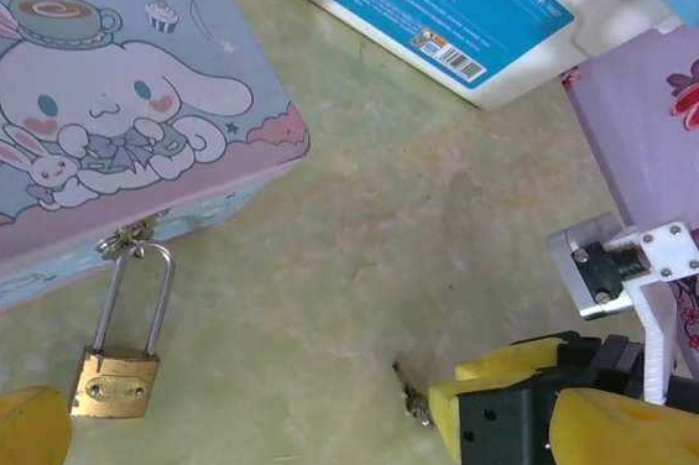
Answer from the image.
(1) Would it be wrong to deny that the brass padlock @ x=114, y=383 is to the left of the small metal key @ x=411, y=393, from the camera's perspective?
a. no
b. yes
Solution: b
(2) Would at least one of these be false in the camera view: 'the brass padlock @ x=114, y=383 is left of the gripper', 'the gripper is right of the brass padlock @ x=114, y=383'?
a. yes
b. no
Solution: b
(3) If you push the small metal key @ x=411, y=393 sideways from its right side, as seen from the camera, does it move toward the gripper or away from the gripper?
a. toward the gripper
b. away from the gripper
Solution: a
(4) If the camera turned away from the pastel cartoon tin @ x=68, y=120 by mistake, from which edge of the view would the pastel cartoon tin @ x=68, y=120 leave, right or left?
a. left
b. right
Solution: a
